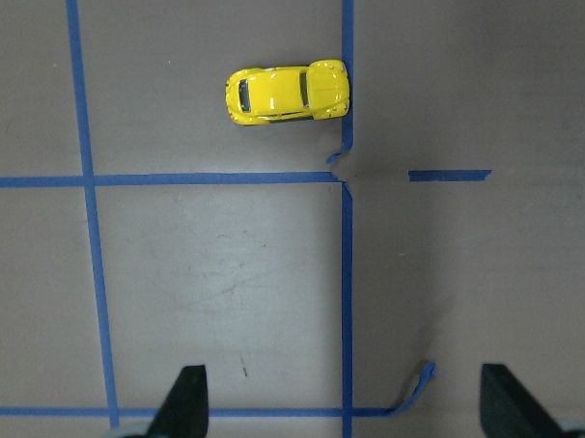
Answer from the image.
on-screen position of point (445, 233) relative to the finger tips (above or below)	Above
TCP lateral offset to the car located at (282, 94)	Left by 3.6cm
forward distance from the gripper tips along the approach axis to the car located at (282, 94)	22.0cm
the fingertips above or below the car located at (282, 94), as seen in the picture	Below
